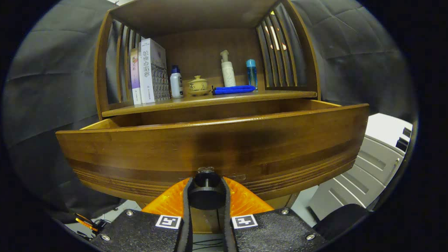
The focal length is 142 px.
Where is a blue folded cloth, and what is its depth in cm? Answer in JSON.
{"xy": [234, 89], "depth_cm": 44.5}
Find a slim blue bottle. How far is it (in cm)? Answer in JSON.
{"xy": [251, 73], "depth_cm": 49.3}
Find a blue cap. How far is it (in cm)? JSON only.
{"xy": [176, 69], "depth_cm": 47.3}
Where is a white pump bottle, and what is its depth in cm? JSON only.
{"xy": [226, 70], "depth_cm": 50.2}
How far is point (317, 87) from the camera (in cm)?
24.6
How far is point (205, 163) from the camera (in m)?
0.148
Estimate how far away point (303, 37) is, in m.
0.226
